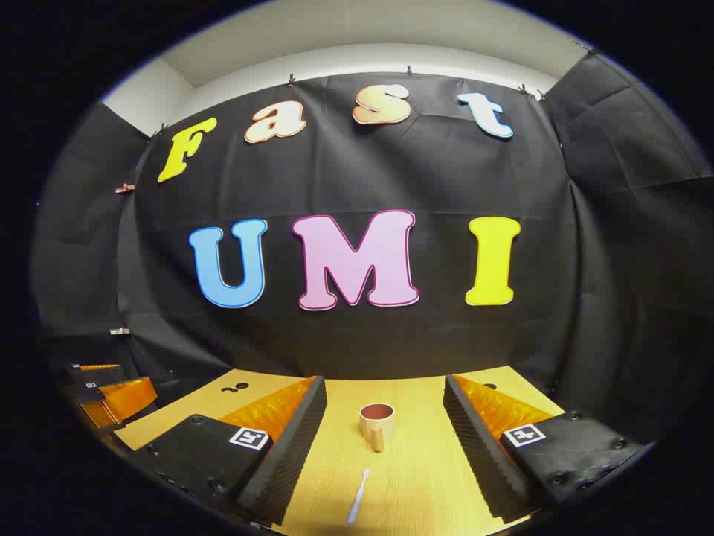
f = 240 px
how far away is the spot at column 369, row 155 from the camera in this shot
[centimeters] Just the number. 53
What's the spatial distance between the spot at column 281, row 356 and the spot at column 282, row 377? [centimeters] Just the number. 8
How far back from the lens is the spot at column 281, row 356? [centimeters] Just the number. 66
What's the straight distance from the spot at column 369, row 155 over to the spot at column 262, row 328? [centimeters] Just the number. 62
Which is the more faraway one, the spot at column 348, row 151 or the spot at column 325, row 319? spot at column 325, row 319
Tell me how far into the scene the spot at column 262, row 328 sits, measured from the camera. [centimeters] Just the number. 65
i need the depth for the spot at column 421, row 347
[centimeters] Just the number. 61
